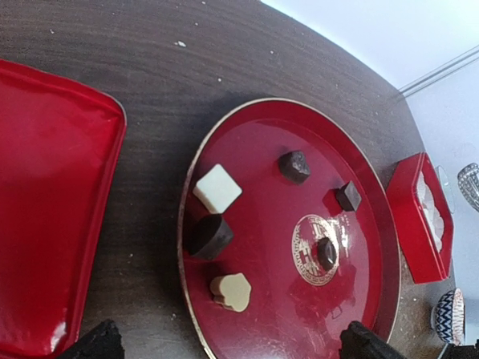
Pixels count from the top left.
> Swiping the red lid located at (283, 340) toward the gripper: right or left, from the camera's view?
left
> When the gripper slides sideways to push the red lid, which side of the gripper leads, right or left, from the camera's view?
right
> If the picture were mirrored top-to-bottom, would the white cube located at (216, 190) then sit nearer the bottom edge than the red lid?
yes
